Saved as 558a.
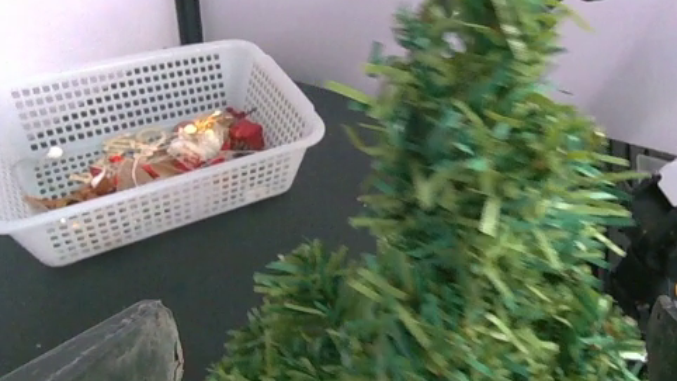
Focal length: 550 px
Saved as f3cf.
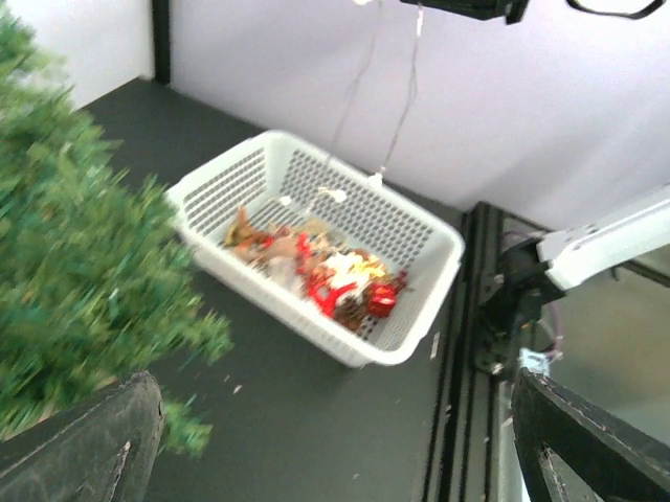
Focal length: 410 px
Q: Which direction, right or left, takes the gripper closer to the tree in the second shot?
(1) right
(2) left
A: (2) left
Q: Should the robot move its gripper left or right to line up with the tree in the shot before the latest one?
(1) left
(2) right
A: (2) right
